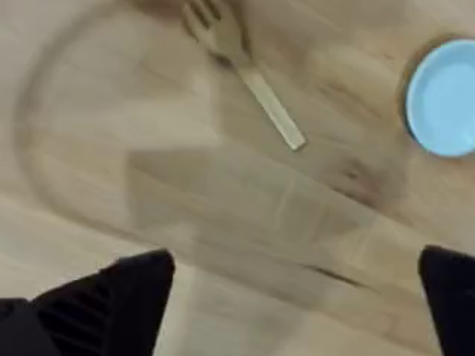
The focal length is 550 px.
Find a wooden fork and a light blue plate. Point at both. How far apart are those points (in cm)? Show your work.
Wooden fork: at (212, 21), depth ≈ 32.6 cm
Light blue plate: at (459, 85), depth ≈ 38.7 cm
Offset in the image plane ≈ 16.8 cm
Depth offset = 38.7 − 32.6 = 6.1 cm
Total distance = √(offset in the image plane² + depth offset²) = √(16.8² + 6.1²) = 17.9 cm
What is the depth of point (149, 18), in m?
0.321
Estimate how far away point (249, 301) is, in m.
0.405
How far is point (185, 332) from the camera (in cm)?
39.9
